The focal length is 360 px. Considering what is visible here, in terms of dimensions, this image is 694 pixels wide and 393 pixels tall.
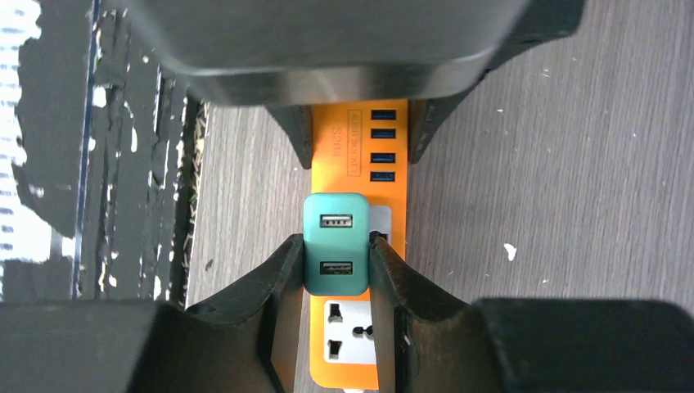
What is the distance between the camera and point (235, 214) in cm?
21.5

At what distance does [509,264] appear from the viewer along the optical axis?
20.9cm

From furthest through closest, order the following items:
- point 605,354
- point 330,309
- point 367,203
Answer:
point 330,309 > point 367,203 > point 605,354

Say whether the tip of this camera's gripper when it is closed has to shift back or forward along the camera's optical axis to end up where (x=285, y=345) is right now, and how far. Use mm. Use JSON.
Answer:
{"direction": "back", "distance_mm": 65}

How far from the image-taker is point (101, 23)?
0.692ft

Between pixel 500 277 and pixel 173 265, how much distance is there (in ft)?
0.65

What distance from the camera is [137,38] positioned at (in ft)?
0.69

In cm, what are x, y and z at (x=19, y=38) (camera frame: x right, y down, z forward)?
(-19.5, -9.8, 21.2)

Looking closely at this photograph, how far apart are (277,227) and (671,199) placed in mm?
231

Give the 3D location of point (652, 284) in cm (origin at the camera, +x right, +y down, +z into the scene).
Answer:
(18.3, 4.9, 20.6)

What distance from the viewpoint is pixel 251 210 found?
21.4 centimetres

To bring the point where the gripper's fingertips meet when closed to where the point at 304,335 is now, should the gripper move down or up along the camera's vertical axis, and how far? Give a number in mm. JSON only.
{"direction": "down", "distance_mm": 65}

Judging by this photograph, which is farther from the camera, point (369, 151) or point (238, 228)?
point (238, 228)

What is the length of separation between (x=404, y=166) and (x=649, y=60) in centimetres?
16.0

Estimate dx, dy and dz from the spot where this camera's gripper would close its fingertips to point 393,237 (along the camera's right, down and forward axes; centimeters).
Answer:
(2.8, 0.0, 2.9)

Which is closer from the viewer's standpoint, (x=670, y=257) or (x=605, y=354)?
(x=605, y=354)

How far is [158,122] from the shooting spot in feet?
0.70

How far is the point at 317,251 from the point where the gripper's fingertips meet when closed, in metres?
0.01

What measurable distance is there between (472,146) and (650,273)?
5.08 inches

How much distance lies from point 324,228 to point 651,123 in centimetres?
20.5

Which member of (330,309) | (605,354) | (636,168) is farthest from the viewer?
(636,168)

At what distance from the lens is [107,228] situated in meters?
0.22

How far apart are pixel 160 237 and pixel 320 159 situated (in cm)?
11.6

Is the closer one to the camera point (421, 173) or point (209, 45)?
point (209, 45)

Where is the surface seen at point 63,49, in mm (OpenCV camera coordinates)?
(-169, -91, 211)

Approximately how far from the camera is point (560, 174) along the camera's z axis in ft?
0.68

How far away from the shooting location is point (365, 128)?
17.7cm
